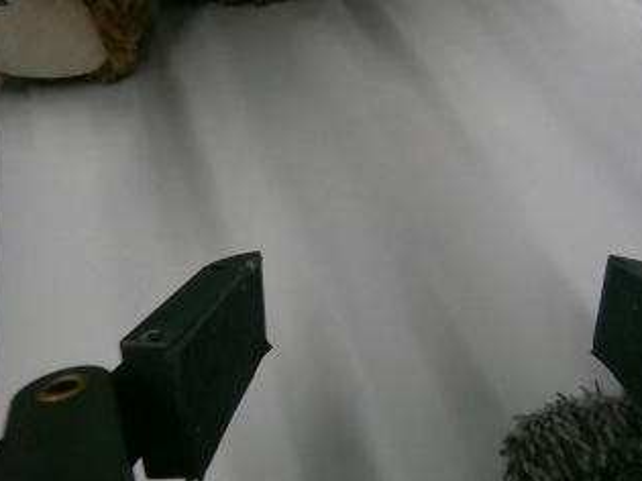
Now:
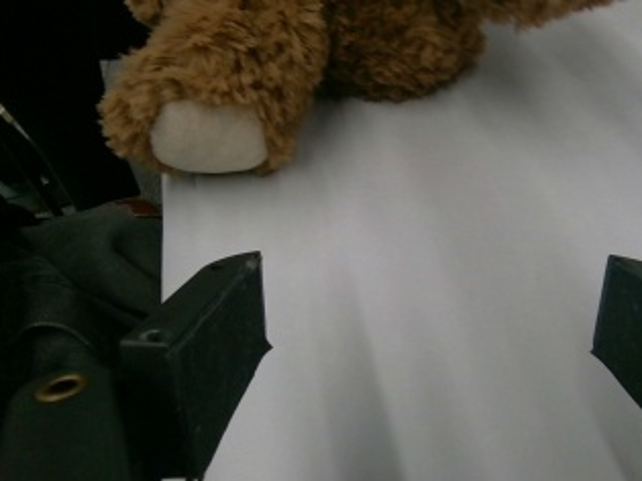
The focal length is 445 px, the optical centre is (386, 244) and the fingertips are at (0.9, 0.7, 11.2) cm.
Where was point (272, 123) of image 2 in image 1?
[100, 8]
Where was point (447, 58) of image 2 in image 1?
out of view
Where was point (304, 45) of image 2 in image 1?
out of view
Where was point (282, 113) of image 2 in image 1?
[113, 0]
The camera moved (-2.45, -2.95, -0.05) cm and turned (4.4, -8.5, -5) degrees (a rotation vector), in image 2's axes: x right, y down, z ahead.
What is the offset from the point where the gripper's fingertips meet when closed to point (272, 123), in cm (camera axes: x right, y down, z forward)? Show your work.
Match in image 1: (100, 8)
Lens distortion: small
With the camera's turn undone = (100, 8) rotated by (-4.4, 8.5, 5) degrees = (211, 47)
Parallax in y = 47 − 123 = -76 px
Pixels from centre = 47 − 244 = -197 px
Depth = (focal length × move down − pixels from centre × move ahead) / parallax = (445 × (-2.95) − (-197) × (-0.05)) / (-76) = (-1312.75 − 9.85) / (-76) = -1322.6 / (-76) = 17.4 cm
Right of the camera = (x − centre x) × depth / focal length = (272 − 386) × 17.4 / 445 = -4.5 cm
Down from the camera = (y − centre y) × depth / focal length = (123 − 244) × 17.4 / 445 = -4.7 cm
From the fingertips = (right, down, depth) − fingertips = (-4.5, -4.7, 17.4) − (0.9, 0.7, 11.2) = (-5.4, -5.4, 6.2) cm
Between the fingers? no
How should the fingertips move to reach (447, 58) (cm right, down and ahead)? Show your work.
Match in image 1: out of view, so can't triangulate
Depth ≈ 21.7 cm
Right of the camera = (x − centre x) × depth / focal length = (447 − 386) × 21.7 / 445 = 3.0 cm
Down from the camera = (y − centre y) × depth / focal length = (58 − 244) × 21.7 / 445 = -9.1 cm
From the fingertips = (right, down, depth) − fingertips = (3.0, -9.1, 21.7) − (0.9, 0.7, 11.2) = (2.1, -9.8, 10.5) cm
Between the fingers? no
